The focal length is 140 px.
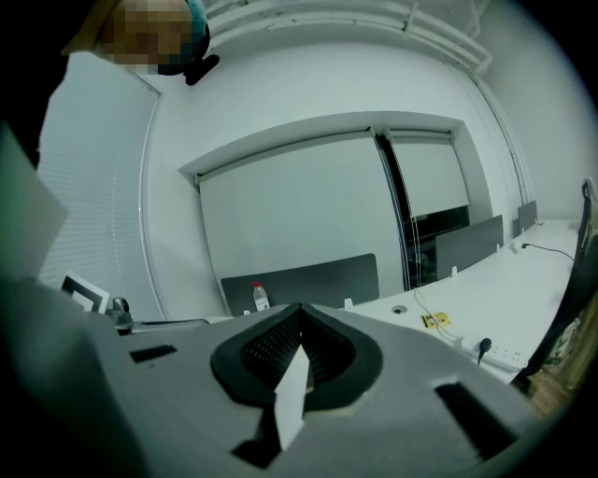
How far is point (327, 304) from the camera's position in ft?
2.062

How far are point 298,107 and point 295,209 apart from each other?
2.023 feet

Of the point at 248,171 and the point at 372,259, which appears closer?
the point at 372,259

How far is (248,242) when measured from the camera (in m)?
0.857

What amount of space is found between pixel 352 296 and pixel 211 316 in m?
0.905

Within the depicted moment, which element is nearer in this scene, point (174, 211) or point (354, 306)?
point (354, 306)

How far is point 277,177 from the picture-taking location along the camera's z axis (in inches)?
32.61

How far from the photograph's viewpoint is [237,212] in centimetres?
86.2

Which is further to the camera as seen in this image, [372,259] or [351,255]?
[351,255]

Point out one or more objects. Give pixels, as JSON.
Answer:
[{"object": "red-capped water bottle", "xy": [260, 297]}]

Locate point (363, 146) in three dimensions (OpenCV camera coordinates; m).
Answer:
(0.404, -0.564, 0.762)

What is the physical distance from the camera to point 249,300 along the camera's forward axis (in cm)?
67.2

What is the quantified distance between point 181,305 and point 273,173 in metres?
0.967

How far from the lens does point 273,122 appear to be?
673 mm

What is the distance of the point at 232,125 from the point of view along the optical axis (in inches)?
27.81

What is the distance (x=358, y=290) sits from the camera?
23.71 inches

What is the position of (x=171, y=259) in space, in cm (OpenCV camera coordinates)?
(-73.6, 14.0, 62.9)

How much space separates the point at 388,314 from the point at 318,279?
13.52 inches
